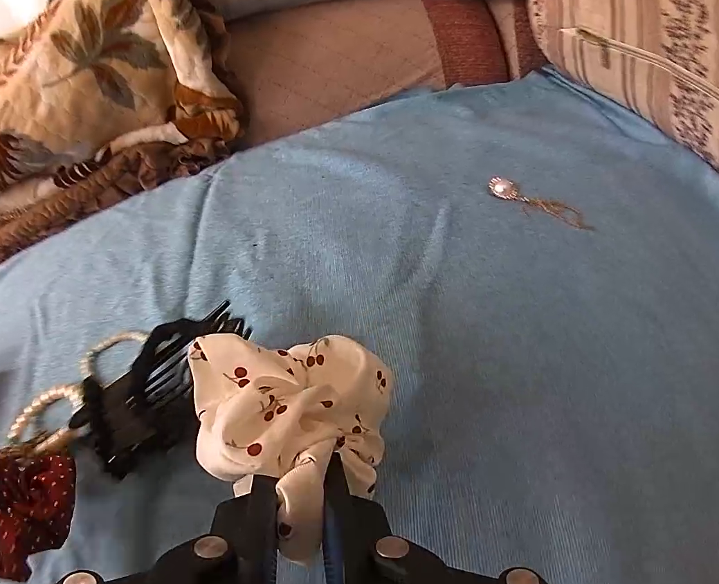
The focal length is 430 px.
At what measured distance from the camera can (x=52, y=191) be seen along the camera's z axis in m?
0.420

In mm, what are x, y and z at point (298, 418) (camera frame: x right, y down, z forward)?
(-15, 32, 105)

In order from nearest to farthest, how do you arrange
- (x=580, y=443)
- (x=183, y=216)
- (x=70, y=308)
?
(x=580, y=443), (x=70, y=308), (x=183, y=216)

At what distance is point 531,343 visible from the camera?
201 mm

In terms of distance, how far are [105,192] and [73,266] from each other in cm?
13.5

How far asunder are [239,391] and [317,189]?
26.5 centimetres

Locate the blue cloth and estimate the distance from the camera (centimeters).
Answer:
(541, 359), 19.3 centimeters

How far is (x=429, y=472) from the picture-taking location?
0.538 feet

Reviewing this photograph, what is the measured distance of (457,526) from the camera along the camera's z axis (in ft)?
0.472

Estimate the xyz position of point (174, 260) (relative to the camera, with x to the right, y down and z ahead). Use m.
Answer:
(-0.147, -0.028, 0.320)

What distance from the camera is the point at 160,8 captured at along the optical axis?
329 millimetres

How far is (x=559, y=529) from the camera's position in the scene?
0.439ft

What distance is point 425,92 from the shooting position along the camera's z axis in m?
0.473

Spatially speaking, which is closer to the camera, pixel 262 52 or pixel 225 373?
pixel 225 373

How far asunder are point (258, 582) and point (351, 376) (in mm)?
72

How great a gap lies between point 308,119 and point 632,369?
438mm

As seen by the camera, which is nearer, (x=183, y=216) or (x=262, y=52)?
(x=183, y=216)

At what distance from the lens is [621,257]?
0.232m

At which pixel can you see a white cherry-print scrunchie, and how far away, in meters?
(292,407), 0.106 meters

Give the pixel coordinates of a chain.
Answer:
[535, 199]
